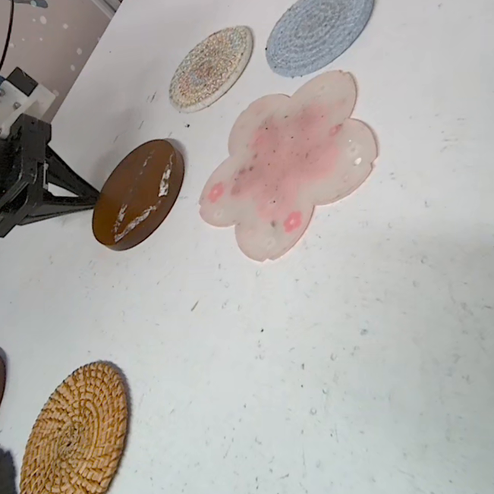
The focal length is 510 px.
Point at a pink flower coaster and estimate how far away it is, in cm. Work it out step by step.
Position in the image: (304, 151)
Opposite edges: (216, 225), (356, 98)
Size in pixels = √((356 - 216)² + (225 - 98)²) = 189 px
Real size ≈ 14.0 cm
Distance from the camera = focal length × real size / size in pixels = 510 × 14.0 / 189 = 37.8 cm
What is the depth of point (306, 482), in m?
0.260
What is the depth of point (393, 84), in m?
0.367
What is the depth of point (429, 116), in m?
0.335
